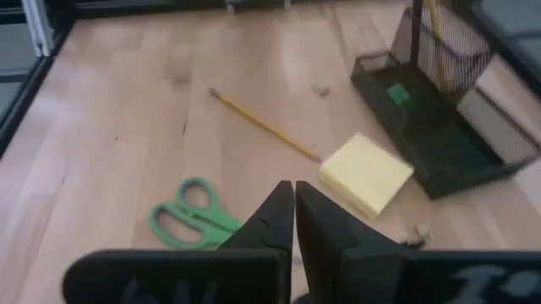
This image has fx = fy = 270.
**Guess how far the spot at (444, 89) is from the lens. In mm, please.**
342mm or so.

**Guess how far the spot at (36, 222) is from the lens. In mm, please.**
294mm or so.

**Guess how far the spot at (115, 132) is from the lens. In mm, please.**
362mm or so.

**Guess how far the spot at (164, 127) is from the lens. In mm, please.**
364mm or so.

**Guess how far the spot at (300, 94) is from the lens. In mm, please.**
392mm or so.

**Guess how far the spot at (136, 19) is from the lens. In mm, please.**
514mm or so.

